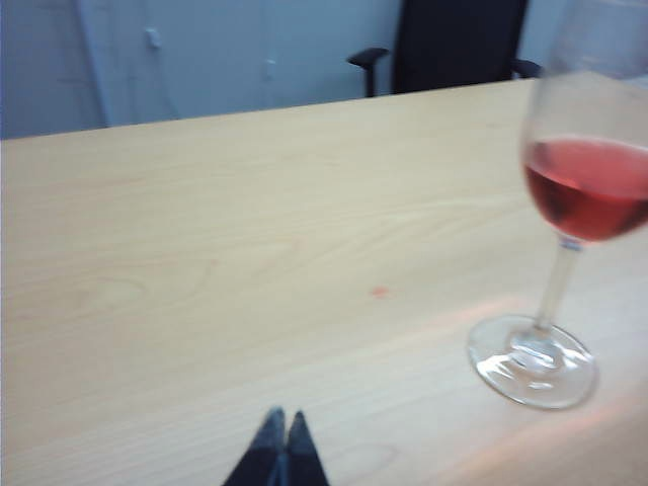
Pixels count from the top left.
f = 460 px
Fingertips to the goblet, what's the distance?
=> roughly 17.4 centimeters
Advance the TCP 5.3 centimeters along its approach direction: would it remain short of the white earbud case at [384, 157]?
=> not in the image
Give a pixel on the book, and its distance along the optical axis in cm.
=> not found
